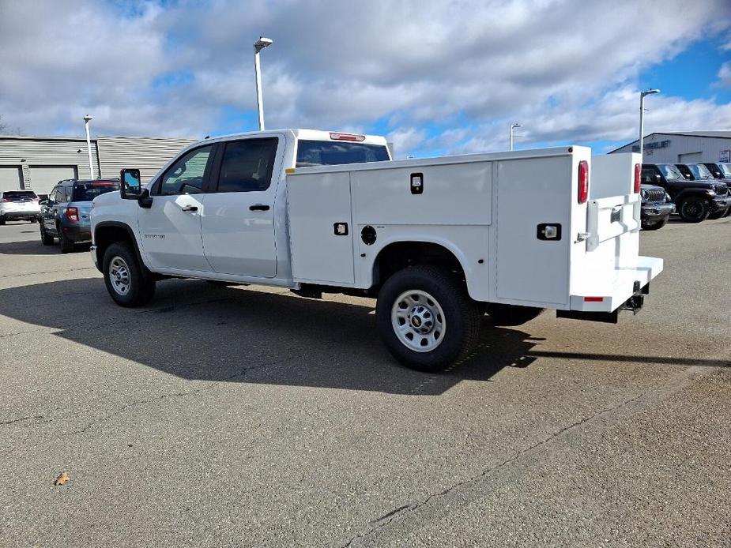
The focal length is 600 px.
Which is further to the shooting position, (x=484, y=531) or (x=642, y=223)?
(x=642, y=223)

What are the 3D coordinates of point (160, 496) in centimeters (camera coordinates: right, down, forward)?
(-108, 117, 313)

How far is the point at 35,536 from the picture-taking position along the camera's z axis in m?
2.82

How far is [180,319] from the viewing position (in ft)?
23.3

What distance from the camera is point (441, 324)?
15.5ft

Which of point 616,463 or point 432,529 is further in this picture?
point 616,463

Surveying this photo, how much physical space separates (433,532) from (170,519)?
4.21 feet

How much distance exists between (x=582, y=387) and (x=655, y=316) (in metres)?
2.62

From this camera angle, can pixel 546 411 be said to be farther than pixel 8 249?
No

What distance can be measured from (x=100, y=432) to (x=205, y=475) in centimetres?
107

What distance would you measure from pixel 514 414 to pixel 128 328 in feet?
14.9

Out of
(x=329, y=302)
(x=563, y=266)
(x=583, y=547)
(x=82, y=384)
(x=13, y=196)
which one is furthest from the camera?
(x=13, y=196)

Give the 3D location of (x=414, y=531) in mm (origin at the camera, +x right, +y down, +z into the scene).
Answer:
(227, 1193, 2754)

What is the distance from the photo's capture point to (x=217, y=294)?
8.77 m

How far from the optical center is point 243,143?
6.23m

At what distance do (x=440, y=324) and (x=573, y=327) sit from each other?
2.19 m

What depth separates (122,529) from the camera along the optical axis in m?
2.85

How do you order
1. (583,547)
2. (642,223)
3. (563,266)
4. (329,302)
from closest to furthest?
(583,547), (563,266), (329,302), (642,223)

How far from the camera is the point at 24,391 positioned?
477 cm

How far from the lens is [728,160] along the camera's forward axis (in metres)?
44.9

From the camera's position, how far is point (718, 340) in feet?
18.2

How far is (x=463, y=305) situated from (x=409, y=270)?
55 cm

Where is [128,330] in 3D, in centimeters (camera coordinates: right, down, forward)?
(-264, 63, 662)
